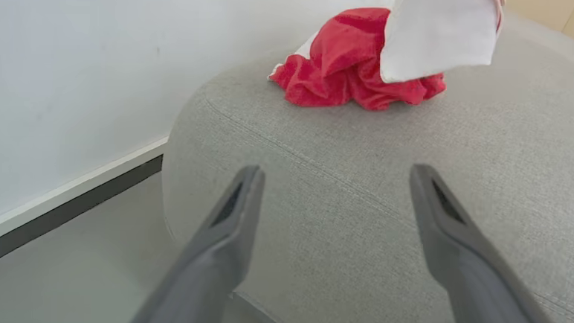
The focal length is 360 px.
(1) Find the light grey seat. Give the pixel, then the depth in centimeters.
Solution: (358, 240), 33.2 centimeters
(2) Determine the distance from point (186, 132) to point (355, 63). Answer in centimeters. Digits only.
Solution: 20.5
(3) Point (126, 112) is how far from the camera, in centimeters? Digits only.
Solution: 64.6
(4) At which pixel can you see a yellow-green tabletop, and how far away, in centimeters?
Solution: not in the image
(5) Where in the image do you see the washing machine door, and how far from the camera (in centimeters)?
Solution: can't see any washing machine door
